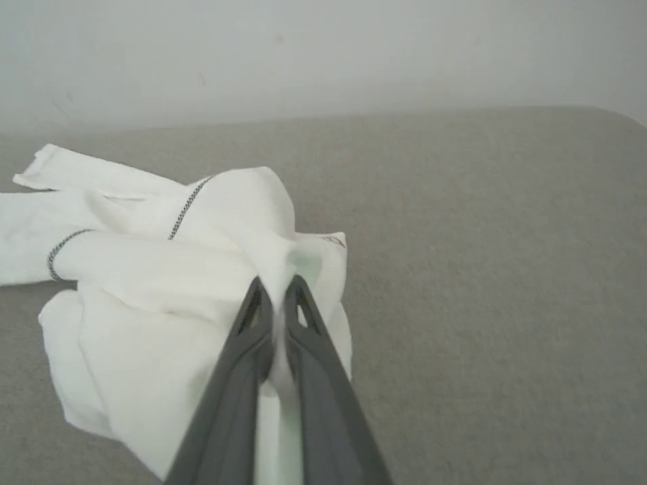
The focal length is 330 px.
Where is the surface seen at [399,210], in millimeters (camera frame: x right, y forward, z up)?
(65, 304, 28)

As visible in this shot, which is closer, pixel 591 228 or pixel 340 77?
pixel 591 228

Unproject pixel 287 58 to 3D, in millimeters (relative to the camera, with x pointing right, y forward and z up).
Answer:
(-52, 472, 265)

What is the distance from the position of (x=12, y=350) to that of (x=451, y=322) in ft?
1.028

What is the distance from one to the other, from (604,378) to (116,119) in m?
0.681

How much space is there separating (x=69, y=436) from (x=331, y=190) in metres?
0.271

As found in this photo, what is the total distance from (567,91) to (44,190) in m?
0.731

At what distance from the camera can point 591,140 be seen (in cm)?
39.9

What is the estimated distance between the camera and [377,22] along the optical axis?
44.4cm

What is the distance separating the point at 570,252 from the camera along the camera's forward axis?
28.4cm

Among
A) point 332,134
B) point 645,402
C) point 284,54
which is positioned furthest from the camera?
point 284,54

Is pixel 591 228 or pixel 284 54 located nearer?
pixel 591 228

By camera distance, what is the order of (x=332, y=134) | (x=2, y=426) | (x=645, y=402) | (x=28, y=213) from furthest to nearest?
(x=332, y=134), (x=28, y=213), (x=645, y=402), (x=2, y=426)

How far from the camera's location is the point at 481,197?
320mm

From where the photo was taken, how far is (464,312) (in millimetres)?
245

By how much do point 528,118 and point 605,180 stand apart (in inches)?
4.81

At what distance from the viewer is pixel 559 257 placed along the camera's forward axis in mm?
281

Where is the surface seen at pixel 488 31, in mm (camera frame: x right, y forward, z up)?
(220, 464, 283)

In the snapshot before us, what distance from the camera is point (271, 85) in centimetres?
50.3

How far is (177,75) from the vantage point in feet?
1.570

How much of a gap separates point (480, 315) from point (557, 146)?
0.252 metres

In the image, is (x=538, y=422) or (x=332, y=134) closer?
(x=538, y=422)

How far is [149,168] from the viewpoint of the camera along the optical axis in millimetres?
342
